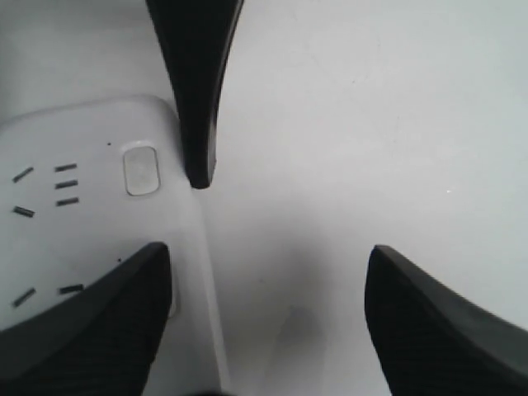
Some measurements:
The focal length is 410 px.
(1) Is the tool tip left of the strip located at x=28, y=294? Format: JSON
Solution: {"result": false}
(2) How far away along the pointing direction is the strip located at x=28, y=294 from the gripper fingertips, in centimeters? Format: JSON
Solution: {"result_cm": 0.8}
